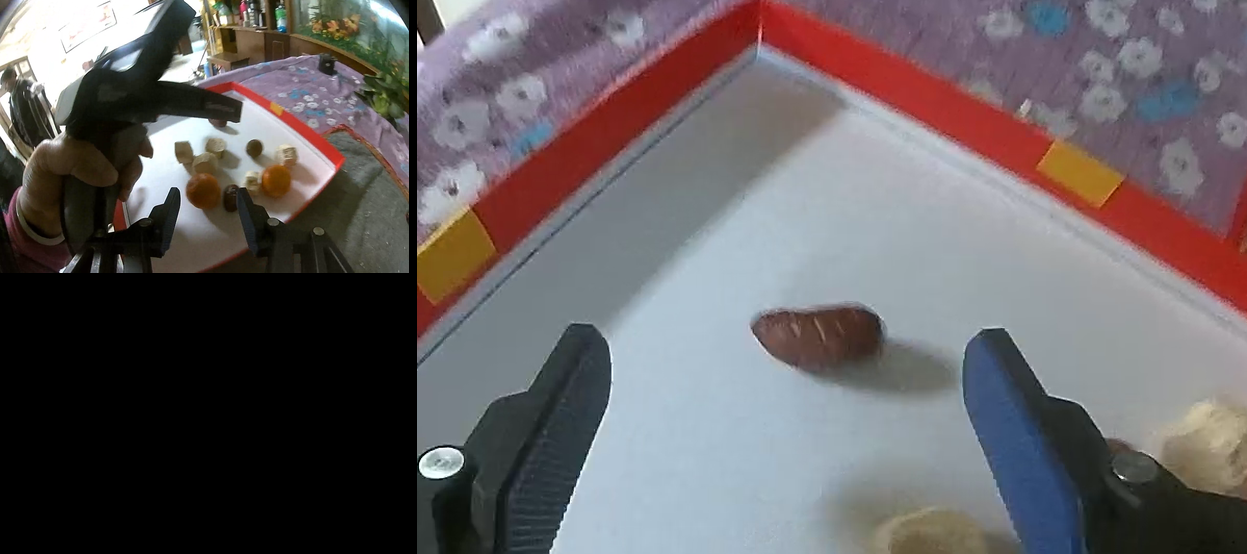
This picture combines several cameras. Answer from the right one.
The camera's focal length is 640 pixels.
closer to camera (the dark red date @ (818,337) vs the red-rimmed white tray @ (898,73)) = dark red date
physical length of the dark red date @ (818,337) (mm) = 32
